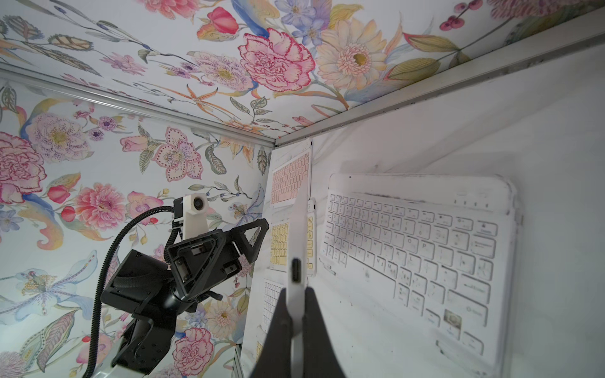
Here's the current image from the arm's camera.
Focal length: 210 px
direct distance the surface at [295, 90]–the surface at [346, 143] (cm) = 14.2
direct distance the surface at [320, 150]–the surface at [434, 102] (cm) = 25.0
direct distance the surface at [152, 217]–the surface at [84, 264] (cm) = 20.1
camera-to-surface at [346, 143] distance (cm) = 40.1
the surface at [320, 150] distance to camera (cm) = 48.0
